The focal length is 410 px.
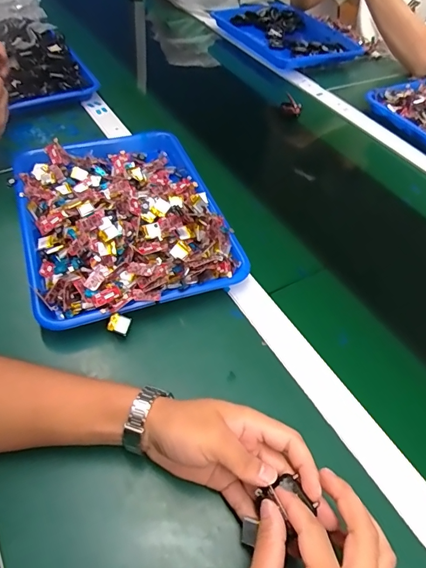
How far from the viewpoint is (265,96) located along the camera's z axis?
1120 millimetres

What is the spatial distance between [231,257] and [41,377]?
0.25 meters

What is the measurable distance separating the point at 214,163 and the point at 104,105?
1.05 meters

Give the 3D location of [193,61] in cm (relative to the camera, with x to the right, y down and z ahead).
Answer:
(-6.0, -68.0, 125.3)

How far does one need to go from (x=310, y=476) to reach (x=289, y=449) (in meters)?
0.02

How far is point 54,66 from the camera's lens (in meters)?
0.74

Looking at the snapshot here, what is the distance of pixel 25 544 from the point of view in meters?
0.32

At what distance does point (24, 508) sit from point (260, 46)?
106.1 cm

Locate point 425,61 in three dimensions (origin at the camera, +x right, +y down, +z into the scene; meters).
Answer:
(0.452, -0.474, 0.889)

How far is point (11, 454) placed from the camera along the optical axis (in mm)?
350

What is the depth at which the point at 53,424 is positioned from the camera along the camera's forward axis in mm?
334

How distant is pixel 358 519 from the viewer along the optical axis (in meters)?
0.28

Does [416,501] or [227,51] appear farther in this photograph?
[227,51]

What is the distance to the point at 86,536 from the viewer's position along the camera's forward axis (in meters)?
0.33

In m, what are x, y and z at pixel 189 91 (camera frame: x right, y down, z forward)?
(-0.088, -0.700, 1.492)

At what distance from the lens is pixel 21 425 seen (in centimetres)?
33.1

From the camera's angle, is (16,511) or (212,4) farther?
(212,4)

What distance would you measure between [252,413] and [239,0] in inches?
45.42

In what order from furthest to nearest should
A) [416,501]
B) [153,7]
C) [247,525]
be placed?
[153,7]
[416,501]
[247,525]

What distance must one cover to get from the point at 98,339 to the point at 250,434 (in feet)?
0.66

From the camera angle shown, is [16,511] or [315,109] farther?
[315,109]

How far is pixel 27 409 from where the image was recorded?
1.084 feet

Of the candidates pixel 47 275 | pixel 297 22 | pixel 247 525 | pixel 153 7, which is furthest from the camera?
pixel 153 7
